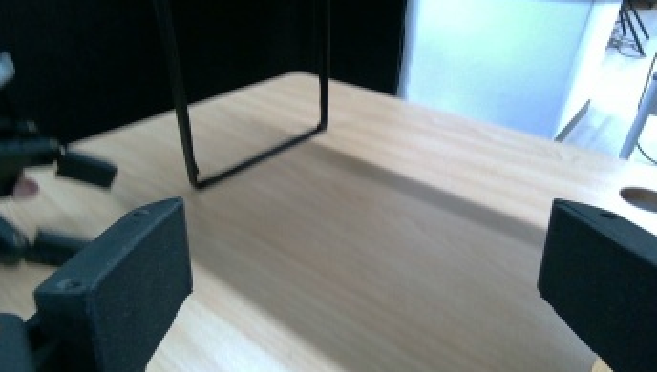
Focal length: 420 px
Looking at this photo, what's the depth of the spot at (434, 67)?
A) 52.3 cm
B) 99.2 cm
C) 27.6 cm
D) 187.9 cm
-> D
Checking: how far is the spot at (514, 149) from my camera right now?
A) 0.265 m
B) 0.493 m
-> B
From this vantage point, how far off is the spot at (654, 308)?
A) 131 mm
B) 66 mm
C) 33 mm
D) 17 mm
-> B
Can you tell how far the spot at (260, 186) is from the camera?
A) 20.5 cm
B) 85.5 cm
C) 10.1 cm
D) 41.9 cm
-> D
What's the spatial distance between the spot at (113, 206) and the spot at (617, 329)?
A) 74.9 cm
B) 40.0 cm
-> B
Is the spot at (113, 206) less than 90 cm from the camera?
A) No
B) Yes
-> B
